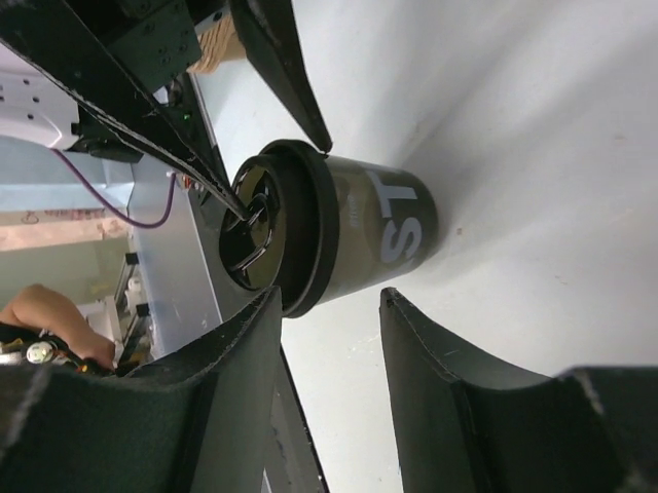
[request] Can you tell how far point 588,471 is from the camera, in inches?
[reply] About 1.3 inches
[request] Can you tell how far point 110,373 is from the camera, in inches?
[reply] About 35.9 inches
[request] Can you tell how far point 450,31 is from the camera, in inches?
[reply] About 8.7 inches
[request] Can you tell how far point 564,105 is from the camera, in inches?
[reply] About 7.1 inches
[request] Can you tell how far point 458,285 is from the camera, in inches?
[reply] About 9.3 inches
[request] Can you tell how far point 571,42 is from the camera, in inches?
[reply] About 6.9 inches
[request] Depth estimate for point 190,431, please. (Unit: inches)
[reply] About 2.2 inches
